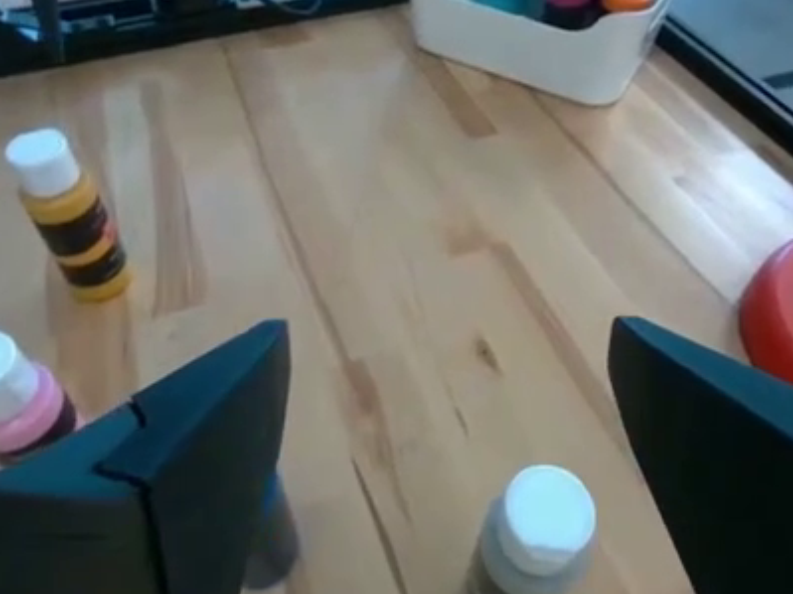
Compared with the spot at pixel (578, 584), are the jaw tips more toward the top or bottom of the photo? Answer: Top
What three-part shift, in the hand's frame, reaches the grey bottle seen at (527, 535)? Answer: Right 2.4 cm; down 8.8 cm; forward 4.6 cm
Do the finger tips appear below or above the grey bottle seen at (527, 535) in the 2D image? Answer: Above
